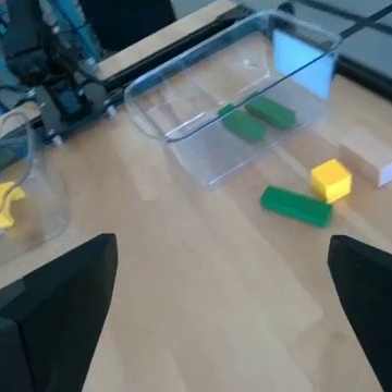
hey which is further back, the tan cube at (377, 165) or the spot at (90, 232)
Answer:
spot at (90, 232)
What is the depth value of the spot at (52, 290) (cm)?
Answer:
7.0
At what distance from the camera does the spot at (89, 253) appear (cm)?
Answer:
9.2
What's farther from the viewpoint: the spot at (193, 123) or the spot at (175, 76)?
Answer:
spot at (175, 76)
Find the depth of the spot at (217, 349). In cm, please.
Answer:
31.6
